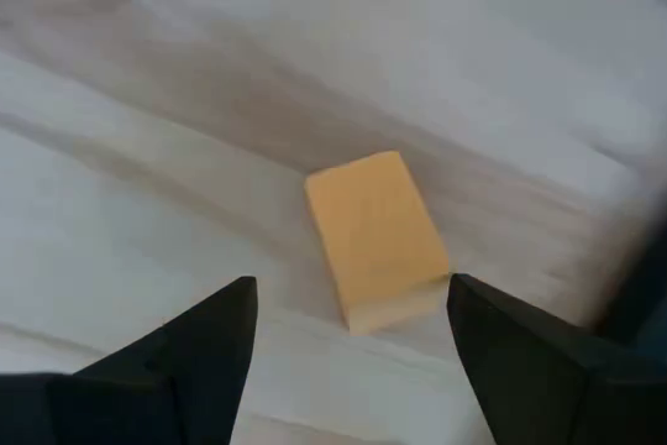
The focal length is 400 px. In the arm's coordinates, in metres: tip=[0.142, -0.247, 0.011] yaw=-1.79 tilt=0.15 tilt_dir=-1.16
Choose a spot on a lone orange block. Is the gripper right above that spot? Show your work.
Lone orange block: at (378, 235)
Spot straight below the gripper: (352, 286)
Gap right in the image ≈ 0.007 m
Gap up in the image ≈ 0.014 m
Image right, in the arm's axes = (cos(yaw), sin(yaw)) = (cos(-1.79), sin(-1.79)) = (-0.217, -0.976)
Image up, in the arm's axes = (-sin(yaw), cos(yaw)) = (0.976, -0.217)
Move = gap right * image right + gap up * image up = 0.007 * (-0.217, -0.976) + 0.014 * (0.976, -0.217) = (0.012, -0.010) m
Goal = tip + move = (0.142, -0.247) + (0.012, -0.010) = (0.154, -0.257) m
Distance to move = sqrt(0.012^2 + (-0.010)^2) = 0.016 m
Lined up (within 0.02 m)? 0.016 < 0.02, so yes
